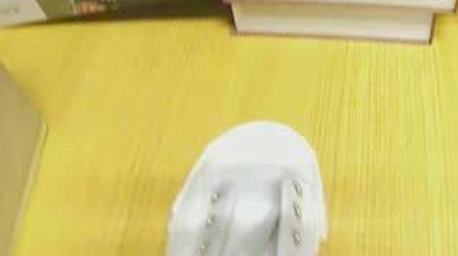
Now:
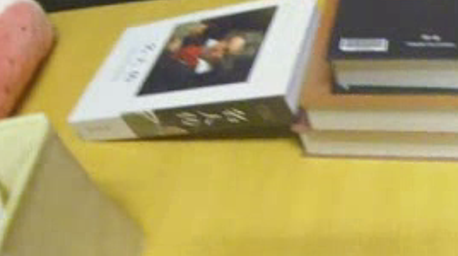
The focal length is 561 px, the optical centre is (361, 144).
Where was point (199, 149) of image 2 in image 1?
[116, 30]
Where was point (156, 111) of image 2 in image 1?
out of view
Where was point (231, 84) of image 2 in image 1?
out of view
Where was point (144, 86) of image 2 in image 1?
out of view
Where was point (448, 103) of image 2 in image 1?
out of view
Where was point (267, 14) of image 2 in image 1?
out of view
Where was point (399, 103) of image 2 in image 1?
out of view
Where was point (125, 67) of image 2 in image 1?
out of view
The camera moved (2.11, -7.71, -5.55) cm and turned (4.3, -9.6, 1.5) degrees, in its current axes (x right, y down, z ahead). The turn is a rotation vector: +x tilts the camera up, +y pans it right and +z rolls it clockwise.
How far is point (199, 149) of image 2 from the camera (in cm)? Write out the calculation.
In image 1: (116, 30)
Lens distortion: too large to triangulate
Depth by eye ~ 54.9 cm
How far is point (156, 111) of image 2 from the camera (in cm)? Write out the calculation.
In image 1: out of view, so can't triangulate
Depth by eye ~ 51.5 cm
